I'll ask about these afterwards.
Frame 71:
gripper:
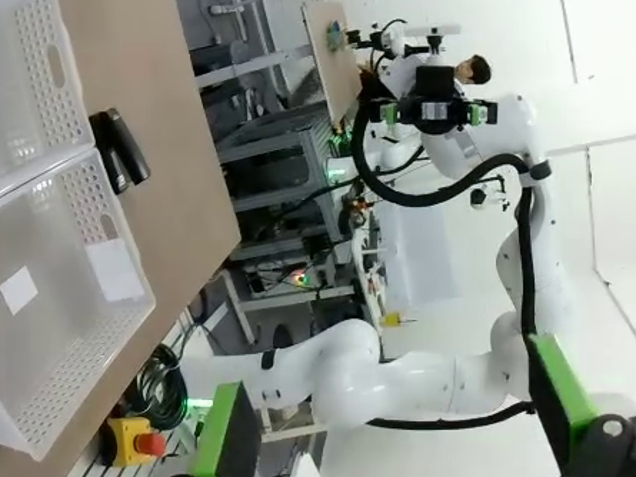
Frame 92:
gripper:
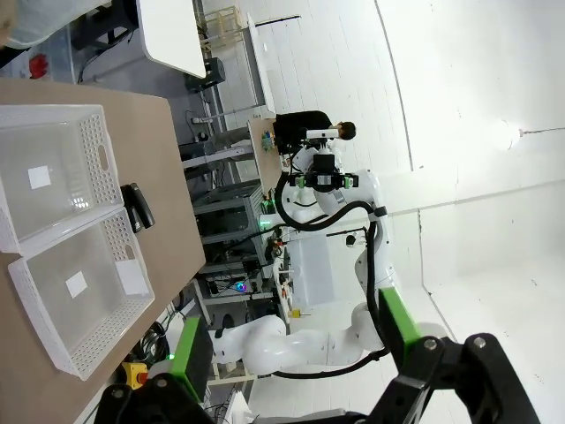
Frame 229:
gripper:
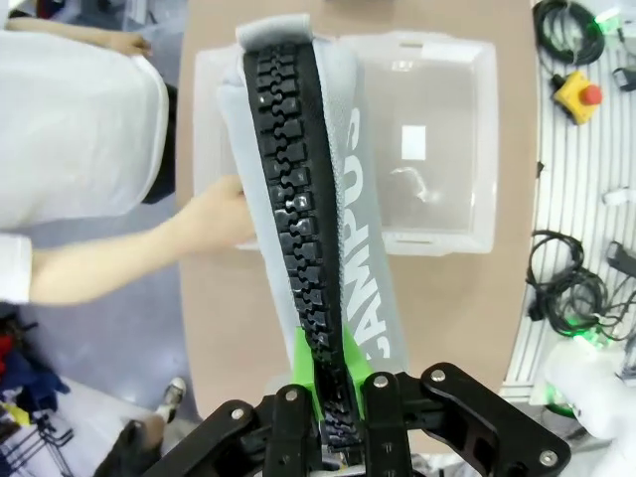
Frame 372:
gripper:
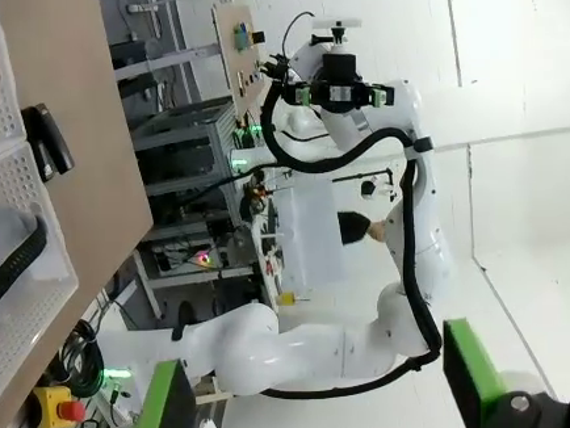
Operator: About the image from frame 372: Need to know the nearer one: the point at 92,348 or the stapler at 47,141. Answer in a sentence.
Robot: Out of the point at 92,348 and the stapler at 47,141, closest to the camera is the stapler at 47,141.
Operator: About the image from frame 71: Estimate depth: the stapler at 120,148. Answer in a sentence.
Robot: Seen from the camera, the stapler at 120,148 lies at a depth of 68 centimetres.
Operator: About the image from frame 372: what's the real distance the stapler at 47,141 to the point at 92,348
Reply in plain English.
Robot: Straight-line distance, the stapler at 47,141 to the point at 92,348: 47 centimetres.
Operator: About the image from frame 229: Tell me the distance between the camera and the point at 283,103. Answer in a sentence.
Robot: Looking through the camera, the point at 283,103 is about 11 centimetres away.
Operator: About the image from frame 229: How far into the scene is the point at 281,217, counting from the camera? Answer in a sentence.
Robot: The point at 281,217 lies at roughly 12 centimetres from the camera.
